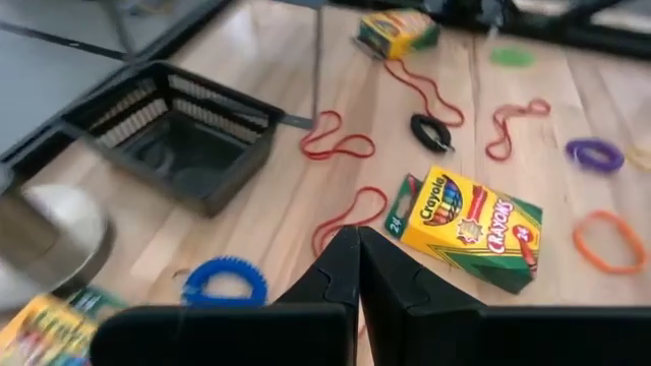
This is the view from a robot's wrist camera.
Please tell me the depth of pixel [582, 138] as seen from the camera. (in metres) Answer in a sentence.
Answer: The camera is separated from pixel [582, 138] by 0.368 metres.
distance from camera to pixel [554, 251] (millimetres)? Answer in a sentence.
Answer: Relative to the camera, pixel [554, 251] sits at a depth of 278 millimetres.
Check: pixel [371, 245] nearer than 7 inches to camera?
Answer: Yes.
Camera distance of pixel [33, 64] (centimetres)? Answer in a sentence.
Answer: Pixel [33, 64] sits 176.4 centimetres from the camera.
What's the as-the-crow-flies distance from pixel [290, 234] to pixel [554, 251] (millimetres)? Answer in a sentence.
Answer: The real-world distance between pixel [290, 234] and pixel [554, 251] is approximately 225 millimetres.
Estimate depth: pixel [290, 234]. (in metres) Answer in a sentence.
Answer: The z-distance from the camera to pixel [290, 234] is 0.272 metres.
